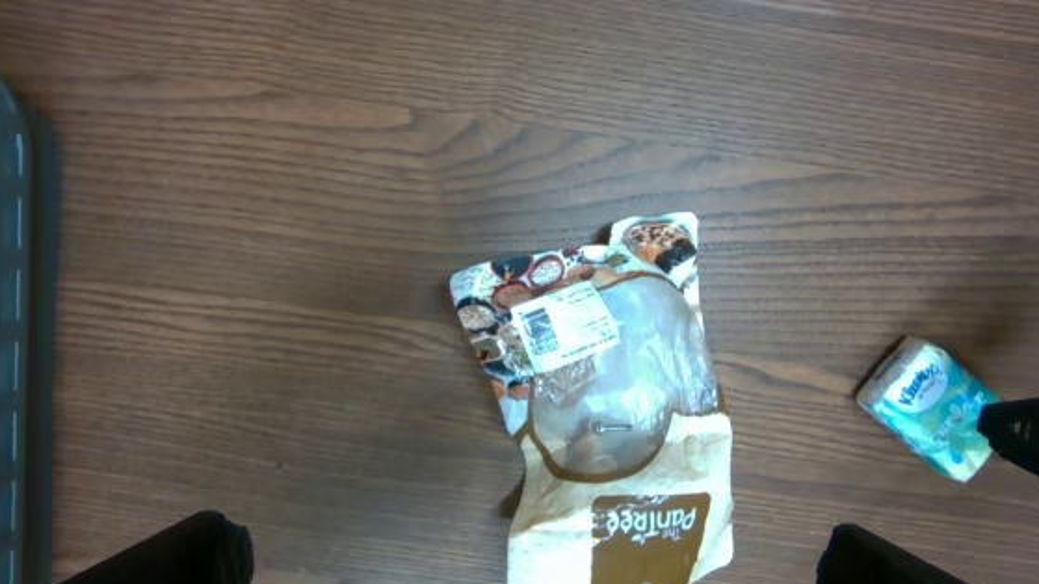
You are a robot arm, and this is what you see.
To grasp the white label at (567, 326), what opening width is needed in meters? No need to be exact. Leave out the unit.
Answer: 0.05
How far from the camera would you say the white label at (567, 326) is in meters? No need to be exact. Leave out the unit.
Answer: 0.32
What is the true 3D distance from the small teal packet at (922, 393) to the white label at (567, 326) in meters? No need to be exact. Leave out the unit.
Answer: 0.21
